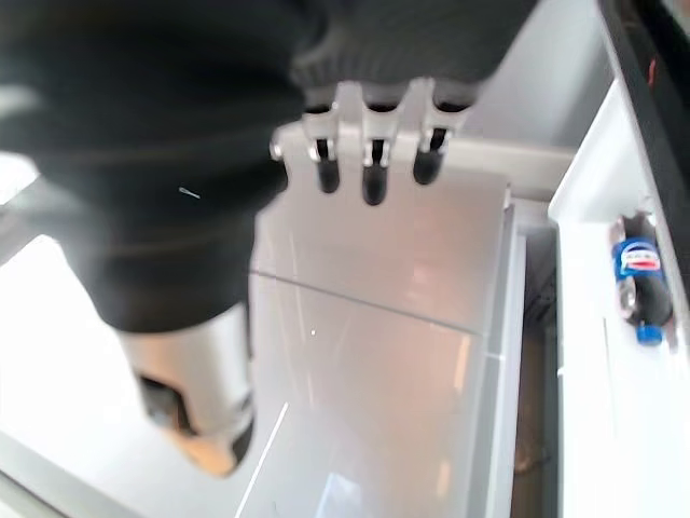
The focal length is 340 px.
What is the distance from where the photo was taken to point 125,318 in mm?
65

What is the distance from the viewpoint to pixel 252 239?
0.235 ft

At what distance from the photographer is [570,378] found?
52.2 centimetres

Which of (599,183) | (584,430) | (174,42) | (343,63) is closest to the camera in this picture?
(174,42)

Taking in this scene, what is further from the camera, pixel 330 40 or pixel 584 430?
pixel 584 430

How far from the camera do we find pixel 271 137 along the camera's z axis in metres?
0.064

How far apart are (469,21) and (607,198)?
77.8 cm

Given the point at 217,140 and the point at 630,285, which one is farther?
the point at 630,285

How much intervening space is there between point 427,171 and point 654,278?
0.595m

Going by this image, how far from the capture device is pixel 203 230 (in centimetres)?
6.1

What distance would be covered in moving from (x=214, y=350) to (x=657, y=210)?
0.763 ft

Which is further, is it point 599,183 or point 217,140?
point 599,183

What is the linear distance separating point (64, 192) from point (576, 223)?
0.882 metres

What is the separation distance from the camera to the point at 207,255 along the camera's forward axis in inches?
2.50

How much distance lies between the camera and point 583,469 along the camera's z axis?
1.451 ft

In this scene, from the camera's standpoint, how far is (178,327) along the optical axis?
67mm

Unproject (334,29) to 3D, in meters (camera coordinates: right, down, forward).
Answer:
(0.001, -0.046, 0.064)

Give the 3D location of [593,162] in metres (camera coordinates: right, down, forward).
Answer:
(0.482, -0.208, 0.623)

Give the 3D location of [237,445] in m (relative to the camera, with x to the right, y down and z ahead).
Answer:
(-0.024, 0.044, 0.090)

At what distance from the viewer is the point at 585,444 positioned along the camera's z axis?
0.461m

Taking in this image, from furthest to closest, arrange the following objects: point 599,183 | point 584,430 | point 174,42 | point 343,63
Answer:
point 599,183
point 584,430
point 343,63
point 174,42

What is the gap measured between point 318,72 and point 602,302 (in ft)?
2.312
